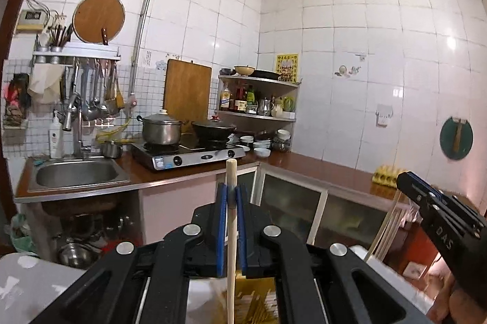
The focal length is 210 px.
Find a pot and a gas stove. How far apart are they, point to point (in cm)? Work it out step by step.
Pot: at (161, 129), depth ≈ 117.0 cm
Gas stove: at (189, 153), depth ≈ 121.7 cm
Offset in the image plane ≈ 20.7 cm
Depth offset = 121.7 - 117.0 = 4.7 cm
Distance = √(offset in the image plane² + depth offset²) = √(20.7² + 4.7²) = 21.2 cm
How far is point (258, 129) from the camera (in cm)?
217.6
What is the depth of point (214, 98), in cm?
191.3
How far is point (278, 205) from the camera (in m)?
1.504
